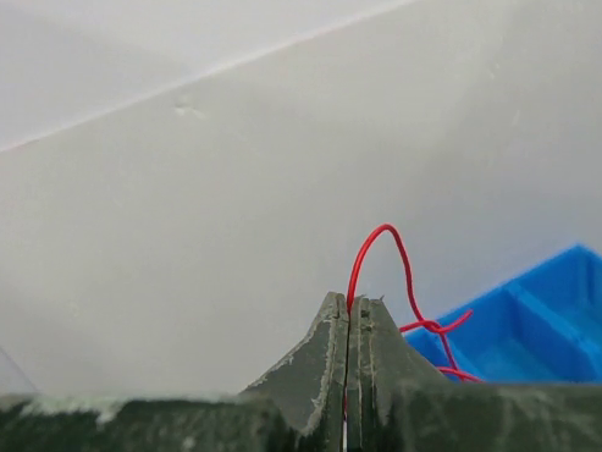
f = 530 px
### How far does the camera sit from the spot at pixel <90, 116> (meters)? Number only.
0.587

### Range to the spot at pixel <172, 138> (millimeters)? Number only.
618

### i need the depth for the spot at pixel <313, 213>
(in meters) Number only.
0.700

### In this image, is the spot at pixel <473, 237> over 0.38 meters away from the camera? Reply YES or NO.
YES

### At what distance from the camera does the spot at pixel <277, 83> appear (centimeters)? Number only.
62.5

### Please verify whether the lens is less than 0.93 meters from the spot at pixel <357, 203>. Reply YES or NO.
YES

